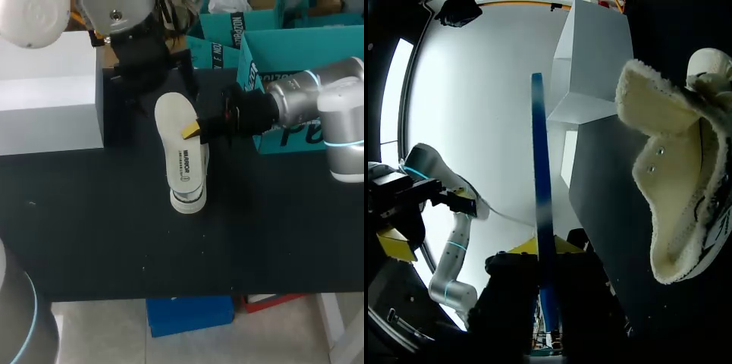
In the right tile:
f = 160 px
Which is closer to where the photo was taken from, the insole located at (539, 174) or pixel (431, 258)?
Pretty sure it's the insole located at (539, 174).
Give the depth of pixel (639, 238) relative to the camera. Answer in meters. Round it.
0.24 m from the camera.
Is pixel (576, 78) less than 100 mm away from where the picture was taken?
Nope
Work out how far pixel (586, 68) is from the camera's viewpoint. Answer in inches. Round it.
I'd say 9 in.
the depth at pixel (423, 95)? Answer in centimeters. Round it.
Maybe 118 cm.
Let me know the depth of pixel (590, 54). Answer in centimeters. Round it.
Approximately 23 cm.
